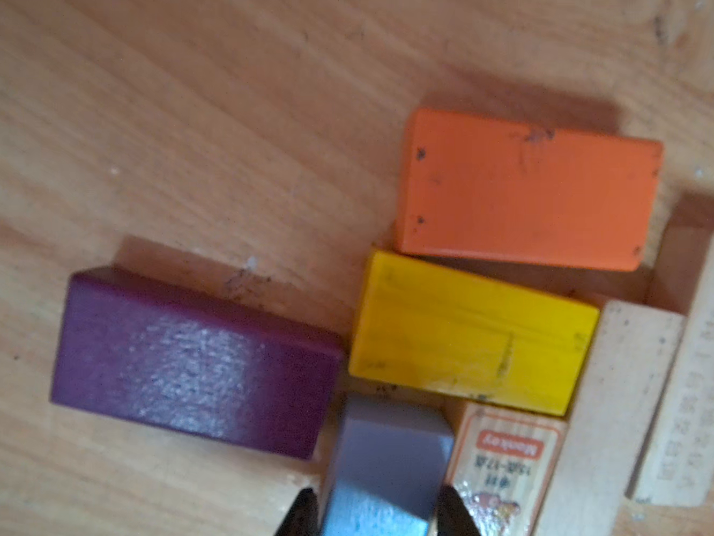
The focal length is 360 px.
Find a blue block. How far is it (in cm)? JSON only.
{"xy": [392, 452], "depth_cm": 9.0}
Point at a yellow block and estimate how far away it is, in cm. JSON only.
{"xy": [460, 333], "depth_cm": 8.8}
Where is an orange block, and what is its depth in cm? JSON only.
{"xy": [525, 193], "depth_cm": 8.3}
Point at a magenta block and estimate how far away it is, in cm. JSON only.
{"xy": [174, 358], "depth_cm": 8.1}
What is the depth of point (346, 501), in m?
0.09
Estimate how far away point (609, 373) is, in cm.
9.5
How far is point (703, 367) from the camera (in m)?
0.10
